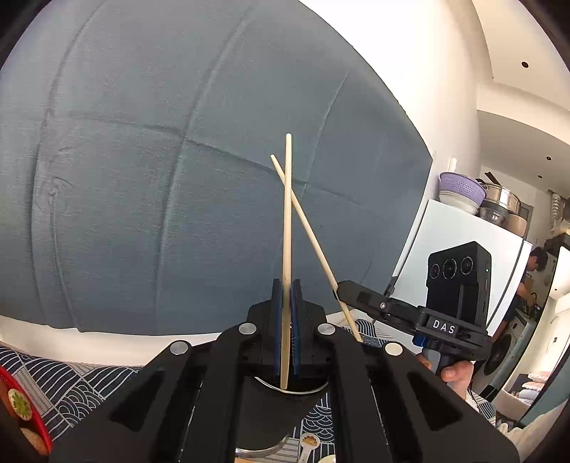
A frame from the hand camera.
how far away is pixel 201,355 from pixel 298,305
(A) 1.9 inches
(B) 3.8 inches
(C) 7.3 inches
A
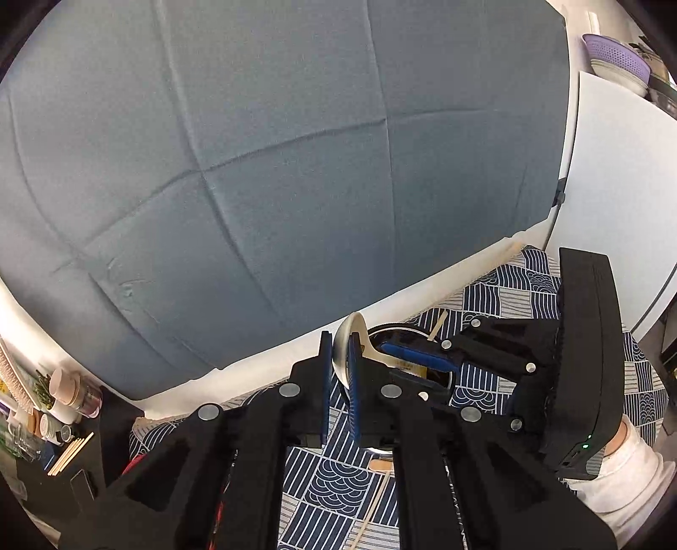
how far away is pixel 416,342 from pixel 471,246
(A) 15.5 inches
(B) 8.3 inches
A
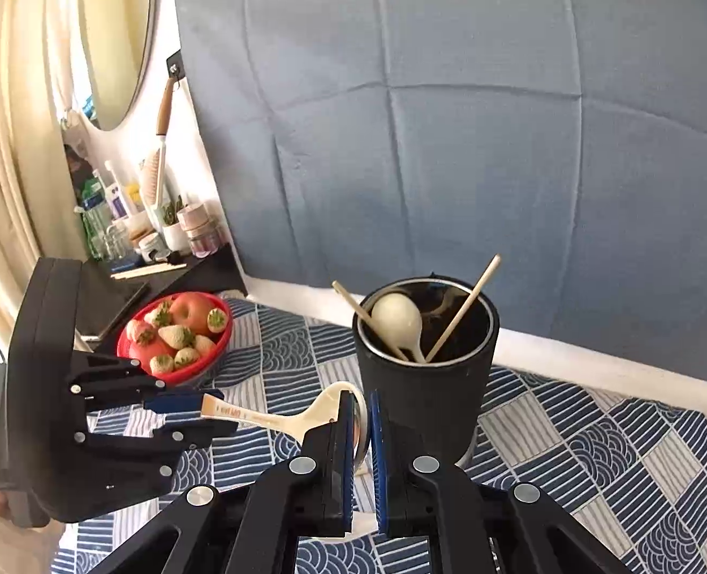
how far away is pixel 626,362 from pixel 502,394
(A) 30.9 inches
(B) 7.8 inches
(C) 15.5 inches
B
